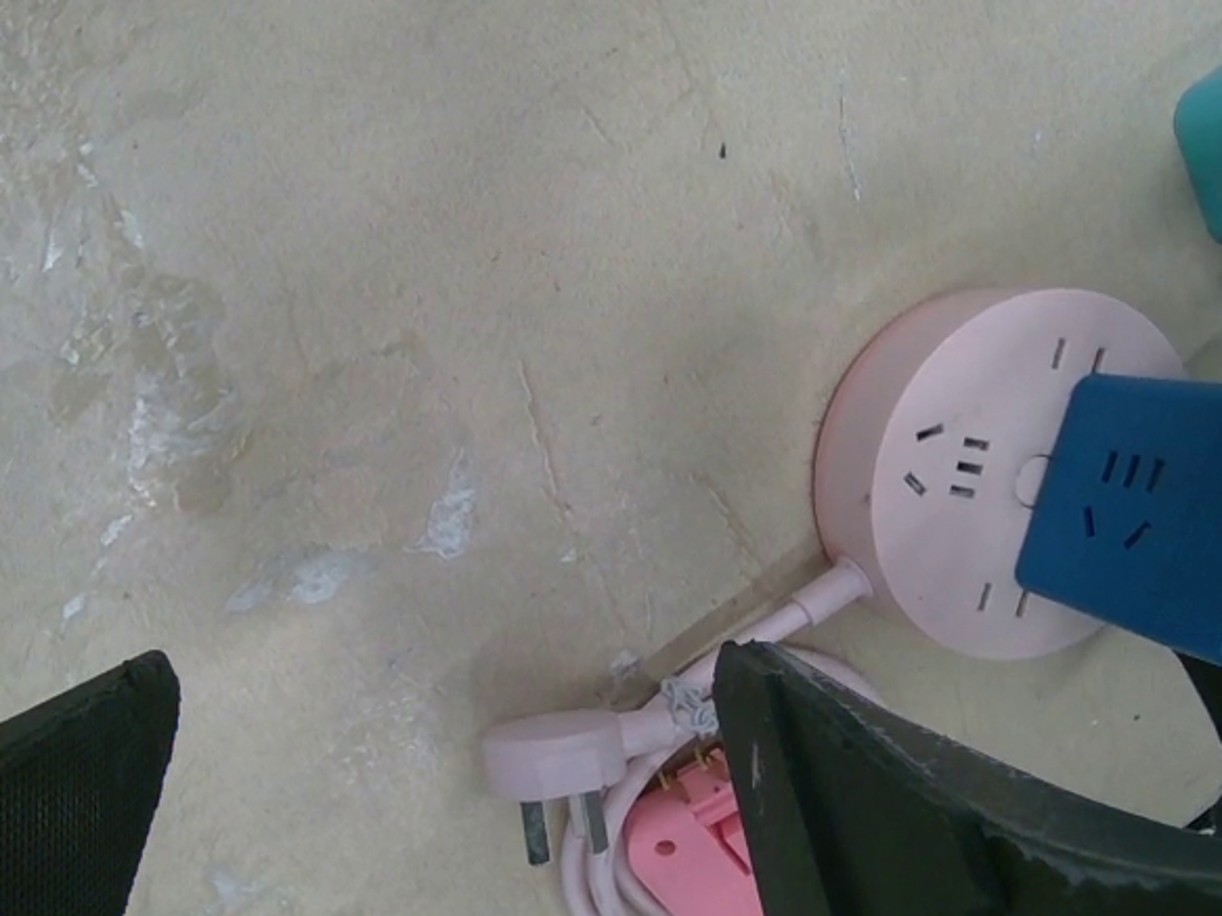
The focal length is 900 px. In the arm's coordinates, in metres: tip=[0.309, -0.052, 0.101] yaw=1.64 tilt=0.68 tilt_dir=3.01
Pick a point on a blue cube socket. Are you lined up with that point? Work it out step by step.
Blue cube socket: at (1145, 554)
Where the gripper would land if it went straight down: (420, 543)
Error right in the image ≈ 0.162 m
Error up in the image ≈ 0.005 m
Image right, in the arm's axes = (cos(yaw), sin(yaw)) = (cos(1.64), sin(1.64)) = (-0.069, 0.998)
Image up, in the arm's axes = (-sin(yaw), cos(yaw)) = (-0.998, -0.069)
Move = error right × image right + error up × image up = 0.162 × (-0.069, 0.998) + 0.005 × (-0.998, -0.069) = (-0.016, 0.161) m
New position = tip + move = (0.309, -0.052) + (-0.016, 0.161) = (0.293, 0.109) m
Distance to move = √((-0.016)² + 0.161²) = 0.162 m
Lined up (within 0.02 m)? 0.162 ≥ 0.02, so no
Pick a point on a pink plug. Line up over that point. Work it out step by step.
Pink plug: at (682, 833)
Where the gripper would land if it went straight down: (420, 543)
Error right in the image ≈ 0.070 m
Error up in the image ≈ -0.082 m
Image right, in the arm's axes = (cos(yaw), sin(yaw)) = (cos(1.64), sin(1.64)) = (-0.069, 0.998)
Image up, in the arm's axes = (-sin(yaw), cos(yaw)) = (-0.998, -0.069)
Move = error right × image right + error up × image up = 0.070 × (-0.069, 0.998) + (-0.082) × (-0.998, -0.069) = (0.077, 0.076) m
New position = tip + move = (0.309, -0.052) + (0.077, 0.076) = (0.386, 0.024) m
Distance to move = √(0.077² + 0.076²) = 0.108 m
Lined up already (within 0.02 m)? 0.108 ≥ 0.02, so no
